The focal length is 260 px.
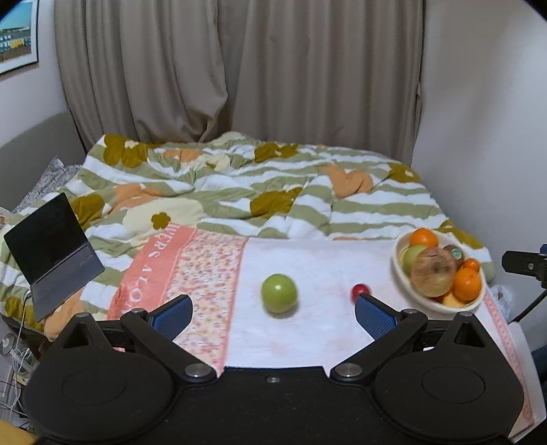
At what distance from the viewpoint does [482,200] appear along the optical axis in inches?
30.81

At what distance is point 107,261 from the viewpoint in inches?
26.61

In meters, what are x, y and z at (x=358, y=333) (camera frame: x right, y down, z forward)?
(0.119, 0.132, 0.328)

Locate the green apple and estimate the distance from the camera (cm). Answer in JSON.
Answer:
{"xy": [279, 293], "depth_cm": 33.4}

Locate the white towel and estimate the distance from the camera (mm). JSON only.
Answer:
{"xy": [318, 260], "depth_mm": 436}

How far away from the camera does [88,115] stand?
1.15m

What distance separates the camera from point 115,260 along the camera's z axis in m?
0.68

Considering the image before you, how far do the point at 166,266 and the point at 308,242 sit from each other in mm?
268

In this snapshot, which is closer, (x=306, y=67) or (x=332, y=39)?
(x=332, y=39)

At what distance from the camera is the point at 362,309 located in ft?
0.43

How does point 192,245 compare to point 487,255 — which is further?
point 487,255

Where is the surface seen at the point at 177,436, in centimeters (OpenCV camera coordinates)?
(-2.0, 4.0, 3.8)

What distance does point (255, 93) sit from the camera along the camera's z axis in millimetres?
1253

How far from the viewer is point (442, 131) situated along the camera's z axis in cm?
100.1

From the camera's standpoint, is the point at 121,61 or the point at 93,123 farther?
the point at 93,123

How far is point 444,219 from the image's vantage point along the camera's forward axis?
79.8 centimetres

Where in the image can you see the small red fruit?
(360,290)

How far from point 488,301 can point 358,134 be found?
4.360 feet

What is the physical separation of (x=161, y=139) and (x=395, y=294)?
4.675ft

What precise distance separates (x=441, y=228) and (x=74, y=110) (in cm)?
198.5
